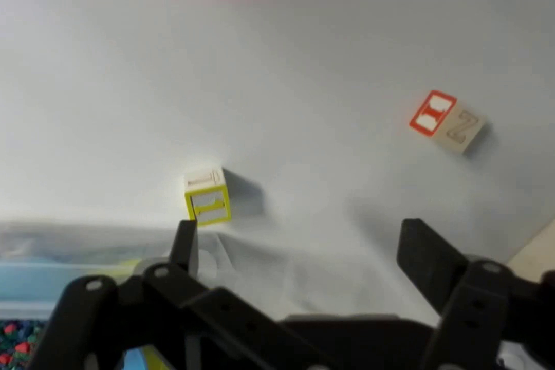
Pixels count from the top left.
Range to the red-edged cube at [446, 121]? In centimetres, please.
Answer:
26.0 cm
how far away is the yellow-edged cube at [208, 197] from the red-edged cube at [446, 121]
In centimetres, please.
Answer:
17.2 cm
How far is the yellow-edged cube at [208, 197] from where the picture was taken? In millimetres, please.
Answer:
263 mm
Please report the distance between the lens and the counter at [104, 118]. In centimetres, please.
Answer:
26.0 cm
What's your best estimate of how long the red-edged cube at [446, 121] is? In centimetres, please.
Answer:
4.5 cm
